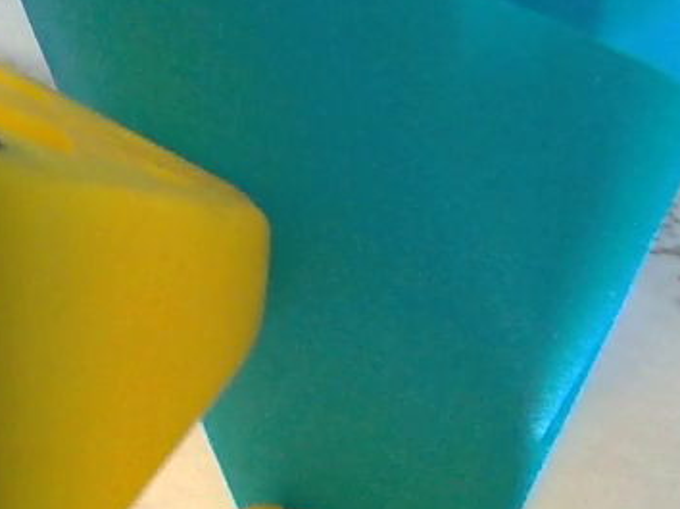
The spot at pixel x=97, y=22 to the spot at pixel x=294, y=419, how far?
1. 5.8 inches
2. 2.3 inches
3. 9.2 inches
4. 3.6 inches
2
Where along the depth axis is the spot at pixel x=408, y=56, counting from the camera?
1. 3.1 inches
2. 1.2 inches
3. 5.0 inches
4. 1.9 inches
1
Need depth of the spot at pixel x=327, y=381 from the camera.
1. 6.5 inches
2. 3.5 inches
2
